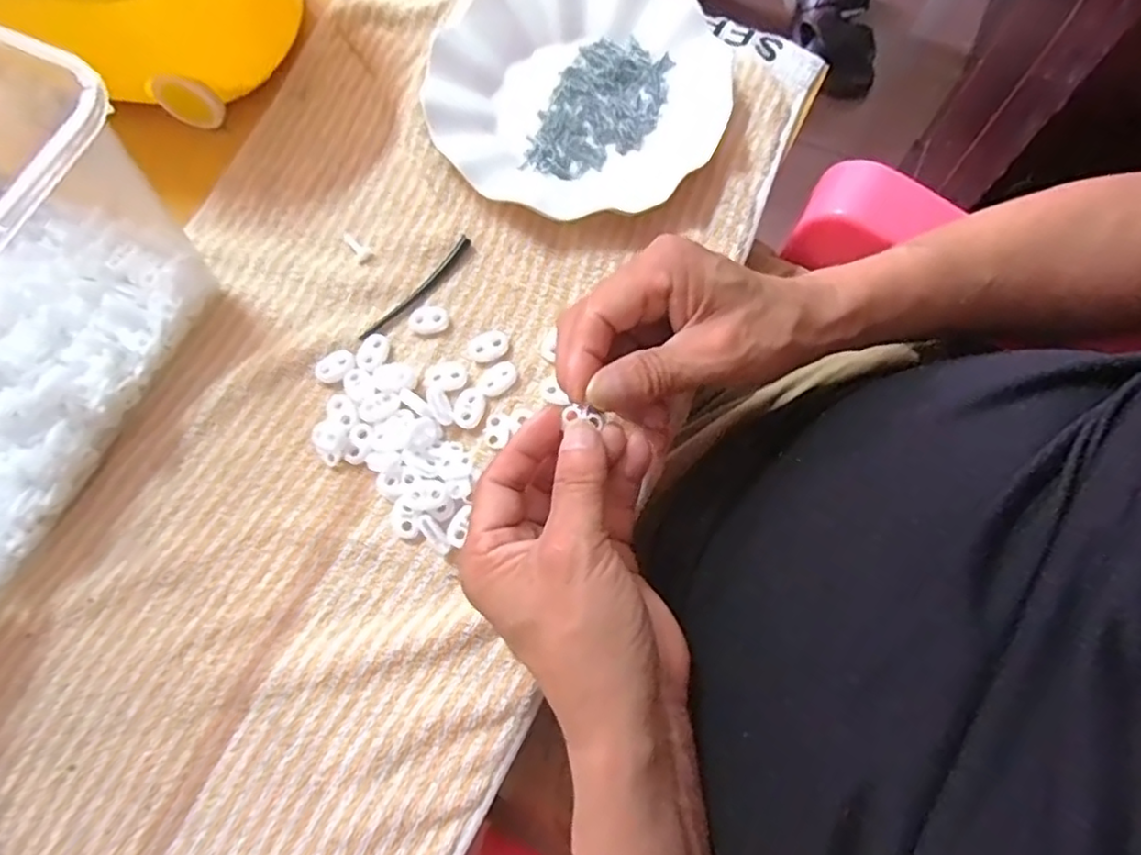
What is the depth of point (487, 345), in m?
0.36
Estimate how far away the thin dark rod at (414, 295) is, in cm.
37.8
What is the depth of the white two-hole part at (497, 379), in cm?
35.8
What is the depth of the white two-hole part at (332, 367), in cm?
36.3
